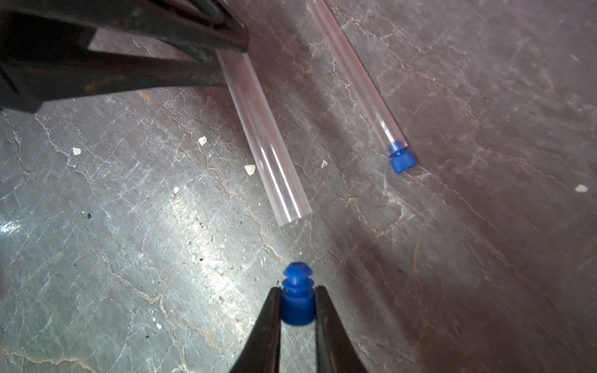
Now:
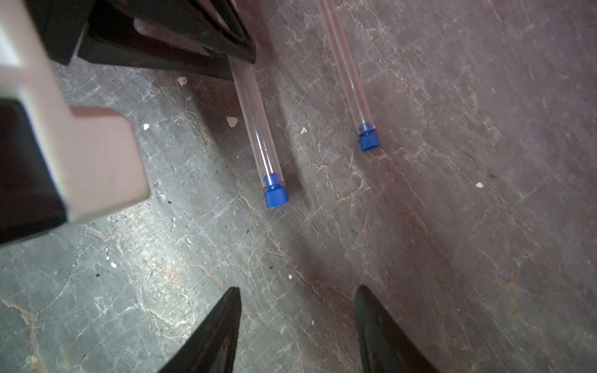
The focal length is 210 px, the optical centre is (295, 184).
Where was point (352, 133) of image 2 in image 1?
[381, 155]
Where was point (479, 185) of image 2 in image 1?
[581, 188]
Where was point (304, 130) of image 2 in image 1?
[325, 163]
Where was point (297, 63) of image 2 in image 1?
[308, 96]
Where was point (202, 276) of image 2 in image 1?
[237, 334]
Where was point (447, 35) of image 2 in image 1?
[487, 12]
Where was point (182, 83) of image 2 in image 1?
[202, 143]
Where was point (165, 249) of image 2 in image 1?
[200, 308]
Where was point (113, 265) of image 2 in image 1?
[158, 326]
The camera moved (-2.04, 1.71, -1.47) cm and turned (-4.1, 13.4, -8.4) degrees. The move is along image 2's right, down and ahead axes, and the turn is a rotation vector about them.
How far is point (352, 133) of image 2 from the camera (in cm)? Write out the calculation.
Same point in image 1: (381, 155)
Lens distortion: small
With the camera's turn undone = (381, 155) rotated by (4.1, -13.4, 8.4) degrees = (333, 151)
Shift in x = 333 − 352 = -19 px
Pixels from centre = 333 − 295 = 38 px
Depth = (focal length × move right − pixels from centre × move ahead) ÷ shift = (210 × (-2.04) − 38 × (-1.47)) ÷ (-19) = (-428.4 − (-55.86)) ÷ (-19) = -372.54 ÷ (-19) = 19.6 cm
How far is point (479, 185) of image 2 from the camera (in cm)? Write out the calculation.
Same point in image 1: (581, 188)
Lens distortion: small
With the camera's turn undone = (581, 188) rotated by (4.1, -13.4, 8.4) degrees = (471, 203)
Shift in y = 203 − 185 = 18 px
Pixels from centre = 203 − 184 = 19 px
Depth = (focal length × move down − pixels from centre × move ahead) ÷ shift = (210 × 1.71 − 19 × (-1.47)) ÷ 18 = (359.1 − (-27.93)) ÷ 18 = 387.03 ÷ 18 = 21.5 cm
